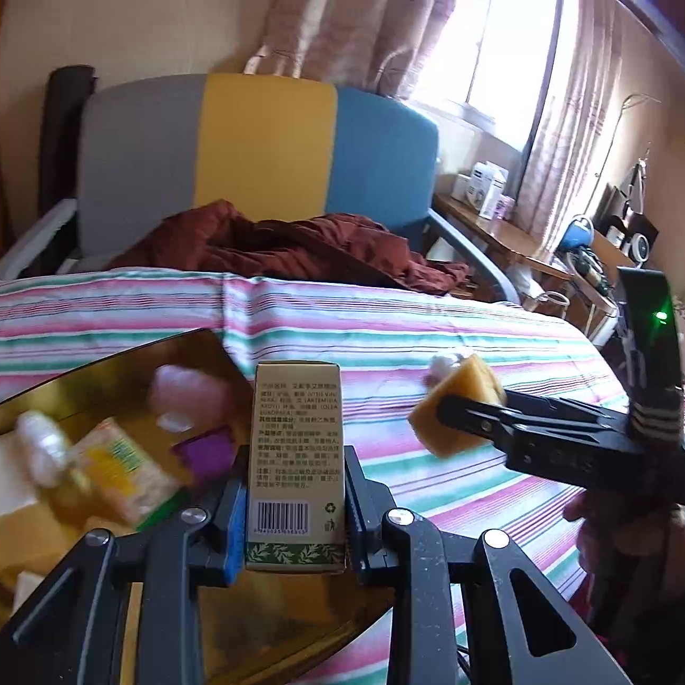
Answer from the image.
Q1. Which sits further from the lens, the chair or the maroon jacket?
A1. the chair

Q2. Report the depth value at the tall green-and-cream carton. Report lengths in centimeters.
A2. 9.7cm

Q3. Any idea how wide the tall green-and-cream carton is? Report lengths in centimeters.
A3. 2.9cm

